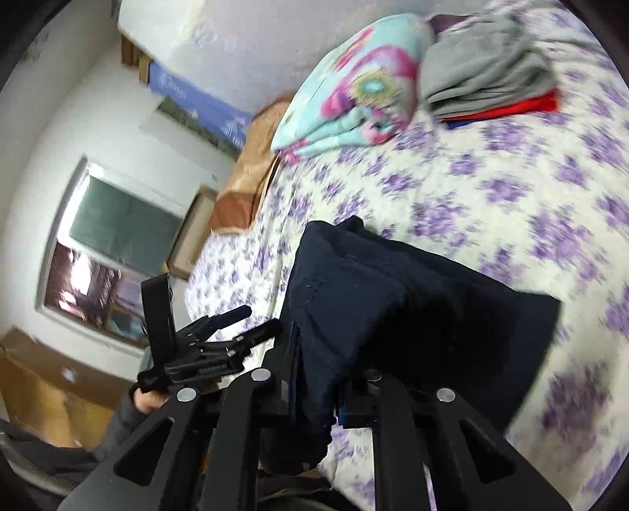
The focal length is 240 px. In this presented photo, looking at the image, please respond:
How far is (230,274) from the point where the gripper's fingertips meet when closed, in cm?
61.2

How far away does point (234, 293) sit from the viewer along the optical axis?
624 mm

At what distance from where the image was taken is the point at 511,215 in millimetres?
194

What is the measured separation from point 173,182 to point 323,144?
1.286 metres

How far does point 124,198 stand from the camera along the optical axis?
3.883 ft

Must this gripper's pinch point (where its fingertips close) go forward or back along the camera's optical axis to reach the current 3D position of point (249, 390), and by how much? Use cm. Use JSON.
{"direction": "back", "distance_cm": 5.7}

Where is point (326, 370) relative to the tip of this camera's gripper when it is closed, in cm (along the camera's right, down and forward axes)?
(0.3, 0.2, -4.4)

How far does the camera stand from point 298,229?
0.496m

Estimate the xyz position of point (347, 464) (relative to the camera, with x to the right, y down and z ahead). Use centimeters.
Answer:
(3.8, 23.6, 21.8)

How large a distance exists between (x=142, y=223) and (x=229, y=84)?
1112 millimetres

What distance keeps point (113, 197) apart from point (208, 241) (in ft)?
3.090

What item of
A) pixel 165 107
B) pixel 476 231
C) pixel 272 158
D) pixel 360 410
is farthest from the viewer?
pixel 165 107

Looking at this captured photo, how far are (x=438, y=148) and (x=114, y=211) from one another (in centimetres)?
177.9

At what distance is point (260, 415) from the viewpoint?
6.8 centimetres

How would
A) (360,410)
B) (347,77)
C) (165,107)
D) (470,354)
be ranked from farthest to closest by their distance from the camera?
(165,107) > (347,77) > (470,354) > (360,410)

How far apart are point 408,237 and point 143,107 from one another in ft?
5.692

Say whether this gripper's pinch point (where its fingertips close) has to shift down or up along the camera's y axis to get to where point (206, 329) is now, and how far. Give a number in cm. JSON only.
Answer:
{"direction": "down", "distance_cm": 5.0}

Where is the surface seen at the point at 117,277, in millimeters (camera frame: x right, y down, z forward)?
(-1572, 73, 1446)

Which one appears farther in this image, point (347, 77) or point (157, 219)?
point (157, 219)

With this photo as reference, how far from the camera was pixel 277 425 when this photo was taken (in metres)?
0.069

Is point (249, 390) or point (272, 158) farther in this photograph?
point (272, 158)

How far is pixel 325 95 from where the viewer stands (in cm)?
40.0

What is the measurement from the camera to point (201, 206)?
4.644 feet

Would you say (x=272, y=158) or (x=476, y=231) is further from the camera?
(x=272, y=158)

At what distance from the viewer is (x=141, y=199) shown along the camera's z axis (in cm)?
125.2

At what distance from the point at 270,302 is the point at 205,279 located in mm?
473

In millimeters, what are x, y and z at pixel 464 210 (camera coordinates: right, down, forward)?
(175, -67, 241)
